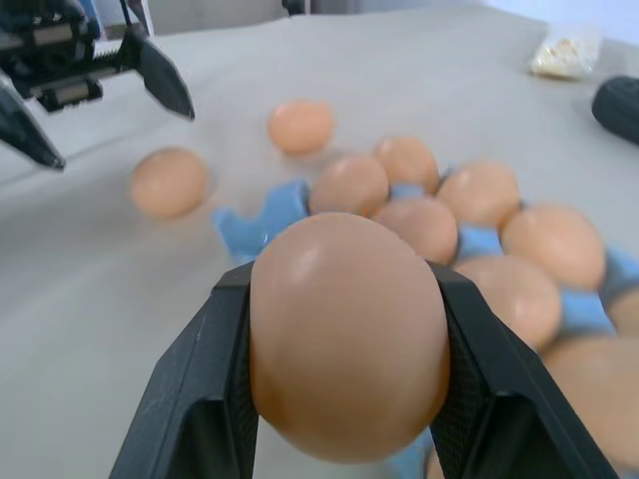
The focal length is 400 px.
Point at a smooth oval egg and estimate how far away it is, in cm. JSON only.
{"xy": [353, 184], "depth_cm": 20.5}
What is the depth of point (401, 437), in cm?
6.4
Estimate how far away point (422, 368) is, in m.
0.063
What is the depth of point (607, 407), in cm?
11.2
